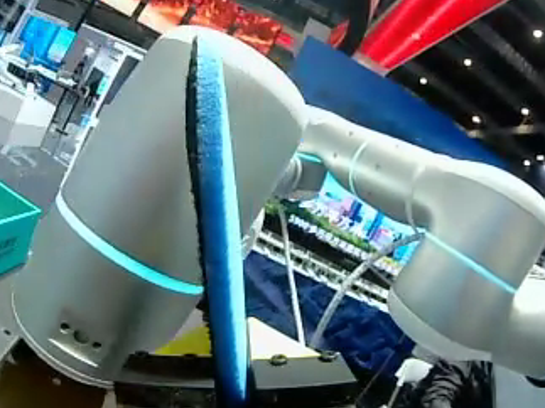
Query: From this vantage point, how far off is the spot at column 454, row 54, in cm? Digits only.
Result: 549.5
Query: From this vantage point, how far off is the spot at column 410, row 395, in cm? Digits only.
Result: 133.7
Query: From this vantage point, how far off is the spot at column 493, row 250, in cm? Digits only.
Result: 27.4
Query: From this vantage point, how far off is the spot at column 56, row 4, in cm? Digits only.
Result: 519.4
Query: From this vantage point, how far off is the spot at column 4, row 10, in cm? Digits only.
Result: 359.9
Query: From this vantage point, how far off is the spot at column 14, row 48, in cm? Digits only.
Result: 396.7
